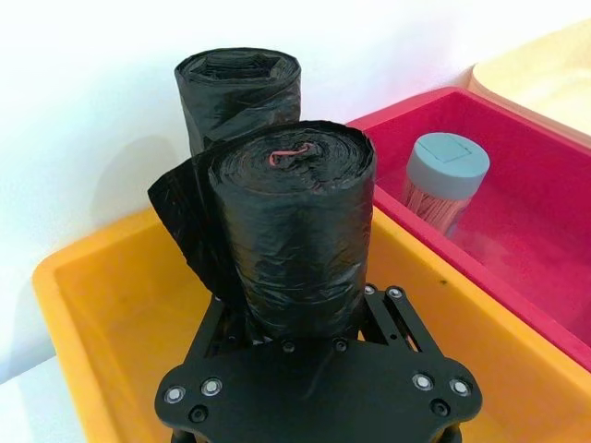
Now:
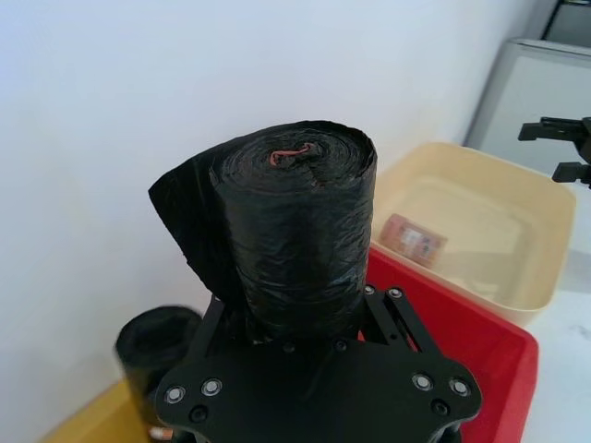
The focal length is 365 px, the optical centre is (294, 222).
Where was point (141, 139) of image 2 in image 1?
out of view
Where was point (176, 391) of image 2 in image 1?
on the gripper
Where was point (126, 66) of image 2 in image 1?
out of view
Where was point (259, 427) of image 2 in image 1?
on the gripper
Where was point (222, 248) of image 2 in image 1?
on the gripper
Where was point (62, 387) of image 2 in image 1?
[120, 151]
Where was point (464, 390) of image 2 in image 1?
on the gripper
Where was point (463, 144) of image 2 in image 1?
out of view
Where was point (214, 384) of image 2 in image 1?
on the gripper
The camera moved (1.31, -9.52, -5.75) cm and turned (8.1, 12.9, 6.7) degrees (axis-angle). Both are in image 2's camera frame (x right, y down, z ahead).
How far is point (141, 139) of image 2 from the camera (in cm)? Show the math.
Same point in image 1: out of view, so can't triangulate
Depth: about 19.4 cm
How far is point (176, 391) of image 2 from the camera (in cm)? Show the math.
Same point in image 1: it moves with the camera, so can't triangulate
Depth: about 10.0 cm
